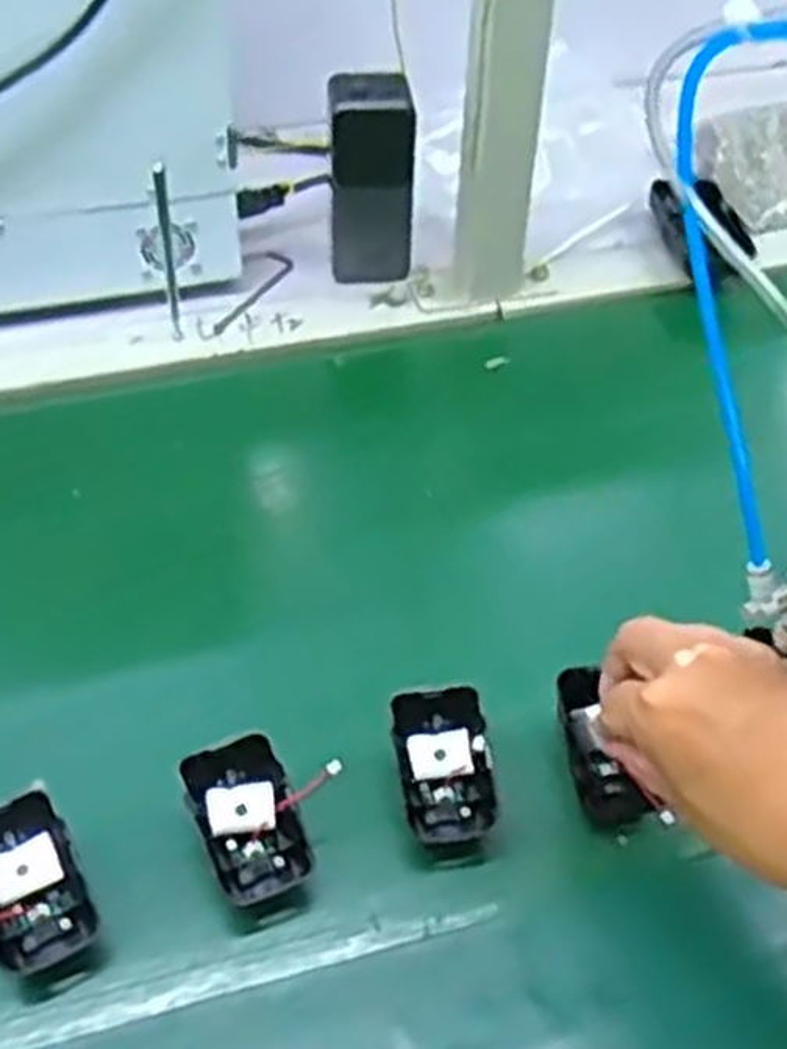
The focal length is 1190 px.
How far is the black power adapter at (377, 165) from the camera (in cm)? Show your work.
Opposite edges: (370, 72), (375, 283)
Actual size ~ 14.0 cm
Apparent size = sqrt((375 - 370)**2 + (283 - 72)**2) = 211 px
Depth = focal length * actual size / apparent size = 1190 * 14.0 / 211 = 79.0 cm
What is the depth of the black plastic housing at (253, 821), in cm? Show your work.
Opposite edges: (219, 745), (281, 898)
Actual size ~ 7.3 cm
Apparent size = sqrt((281 - 219)**2 + (898 - 745)**2) = 165 px
Depth = focal length * actual size / apparent size = 1190 * 7.3 / 165 = 52.6 cm
